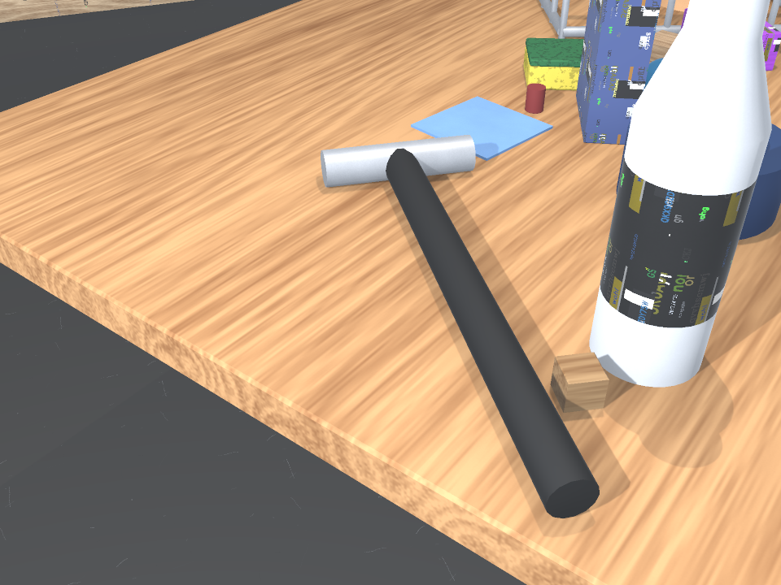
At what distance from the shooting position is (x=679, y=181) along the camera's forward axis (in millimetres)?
363

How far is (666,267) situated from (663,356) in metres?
0.054

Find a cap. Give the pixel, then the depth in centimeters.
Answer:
(535, 98), 69.2 centimeters

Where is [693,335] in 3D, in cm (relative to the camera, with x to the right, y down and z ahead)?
(15.2, 2.2, 41.4)

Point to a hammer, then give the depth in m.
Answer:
(475, 309), 0.445 m

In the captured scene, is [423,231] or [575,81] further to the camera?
[575,81]

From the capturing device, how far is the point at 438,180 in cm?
60.8

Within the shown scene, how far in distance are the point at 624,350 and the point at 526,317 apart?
69 mm

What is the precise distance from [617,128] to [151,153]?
363mm

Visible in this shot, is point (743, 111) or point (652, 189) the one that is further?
point (652, 189)

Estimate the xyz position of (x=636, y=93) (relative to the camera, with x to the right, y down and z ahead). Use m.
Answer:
(0.187, -0.151, 0.627)

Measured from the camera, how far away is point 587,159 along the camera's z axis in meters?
0.634

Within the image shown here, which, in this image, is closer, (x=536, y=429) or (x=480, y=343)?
(x=536, y=429)

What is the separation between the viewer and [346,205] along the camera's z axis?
0.579m

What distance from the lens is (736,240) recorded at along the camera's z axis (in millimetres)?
390

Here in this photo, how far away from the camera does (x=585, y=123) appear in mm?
653

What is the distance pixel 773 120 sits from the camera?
0.690m

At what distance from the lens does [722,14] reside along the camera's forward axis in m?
0.332

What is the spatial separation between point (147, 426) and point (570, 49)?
0.982 m
